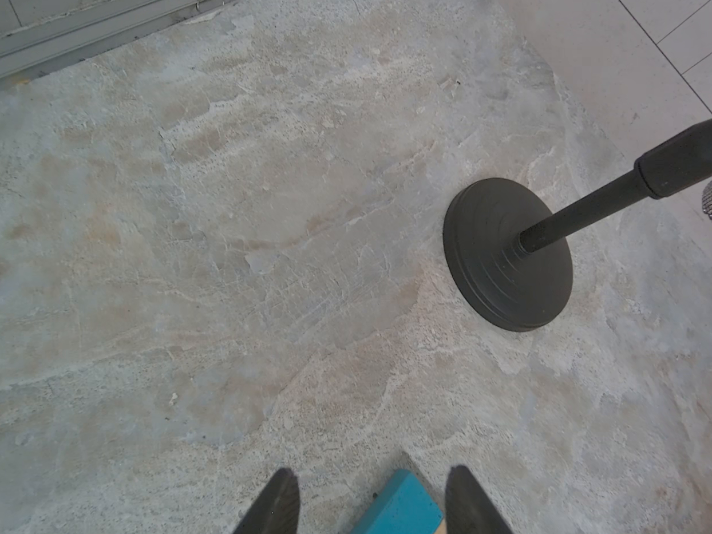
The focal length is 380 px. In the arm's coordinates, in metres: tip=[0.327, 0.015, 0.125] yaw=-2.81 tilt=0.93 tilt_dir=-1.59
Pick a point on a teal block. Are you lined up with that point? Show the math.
Teal block: pixel (393, 525)
Where the gripper would land, going straight down: (279, 453)
Gap right in the picture ~ 0.057 m
Gap up in the picture ~ -0.031 m
Picture right, in the arm's axes = (cos(yaw), sin(yaw)) = (cos(-2.81), sin(-2.81)) = (-0.946, -0.326)
Picture up, in the arm's axes = (-sin(yaw), cos(yaw)) = (0.326, -0.946)
Move = gap right * picture right + gap up * picture up = 0.057 * (-0.946, -0.326) + (-0.031) * (0.326, -0.946) = (-0.064, 0.011) m
Target = tip + move = (0.327, 0.015) + (-0.064, 0.011) = (0.263, 0.026) m
Length of the move = sqrt((-0.064)**2 + 0.011**2) = 0.065 m
Lined up (within 0.02 m)? 0.065 >= 0.02, so no
